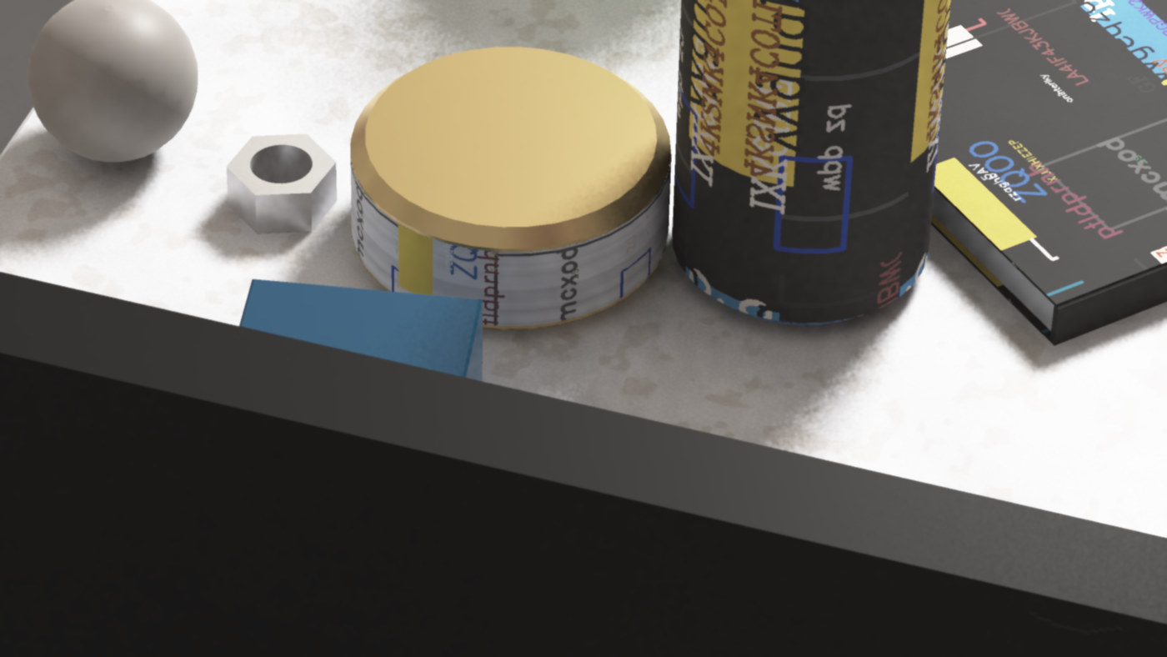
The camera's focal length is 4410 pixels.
What's the z-distance of the ball at pixel (112, 78) from the camera, in millimeters?
1176
How far away does the can at pixel (512, 185) sit from the point where this was shot, in millimeters?
1147
does the surface at (1045, 541) sit closer to the lens than the surface at (460, 146) does
yep
What's the distance to the nut at pixel (282, 183) from the camera position, in millimeters?
1180
What's the as-the-crow-flies distance from the surface at (427, 446) to the nut at pixel (282, 183), in millimeters?
445
Check whether the surface at (427, 446) lies at a greater depth than the surface at (543, 308).
nope
Can you tell if the surface at (695, 212) is more than 460 mm away from the camera?
yep
